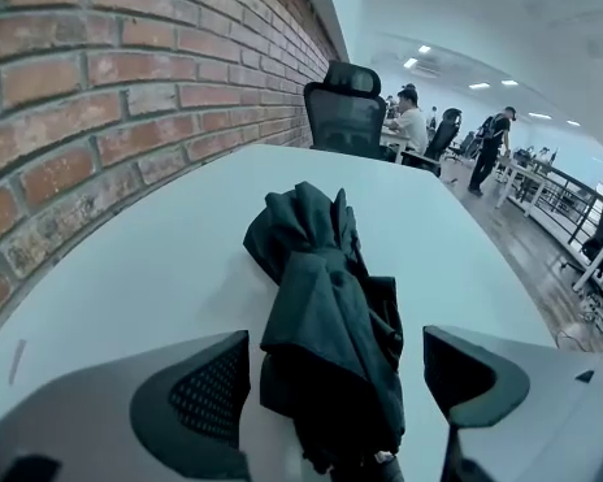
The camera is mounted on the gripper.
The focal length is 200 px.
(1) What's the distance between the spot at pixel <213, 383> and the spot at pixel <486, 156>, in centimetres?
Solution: 372.8 centimetres
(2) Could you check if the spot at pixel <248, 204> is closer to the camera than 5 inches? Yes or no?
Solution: No
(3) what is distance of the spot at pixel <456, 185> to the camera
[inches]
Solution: 103.0 inches
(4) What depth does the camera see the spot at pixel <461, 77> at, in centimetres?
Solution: 237.5 centimetres
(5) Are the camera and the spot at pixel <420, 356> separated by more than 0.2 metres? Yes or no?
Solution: No
